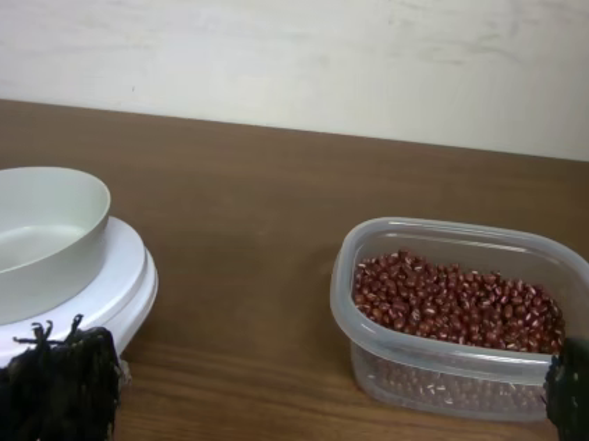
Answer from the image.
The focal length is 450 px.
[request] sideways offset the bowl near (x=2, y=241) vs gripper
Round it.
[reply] For the bowl near (x=2, y=241): 23 cm left.
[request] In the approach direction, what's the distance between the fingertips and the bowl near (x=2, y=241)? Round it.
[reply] That'd be 19 cm.
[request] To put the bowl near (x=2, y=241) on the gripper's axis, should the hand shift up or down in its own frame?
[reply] Move the gripper down.
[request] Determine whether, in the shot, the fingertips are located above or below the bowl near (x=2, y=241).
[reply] In the shot, the fingertips are below the bowl near (x=2, y=241).
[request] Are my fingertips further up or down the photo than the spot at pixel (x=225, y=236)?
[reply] The fingertips are further down in the photo.
